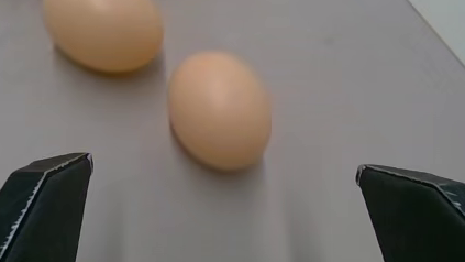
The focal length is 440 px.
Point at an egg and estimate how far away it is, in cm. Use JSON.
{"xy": [219, 105], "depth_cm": 15.3}
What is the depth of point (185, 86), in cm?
15.9
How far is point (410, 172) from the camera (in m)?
0.088
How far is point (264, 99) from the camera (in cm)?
16.5
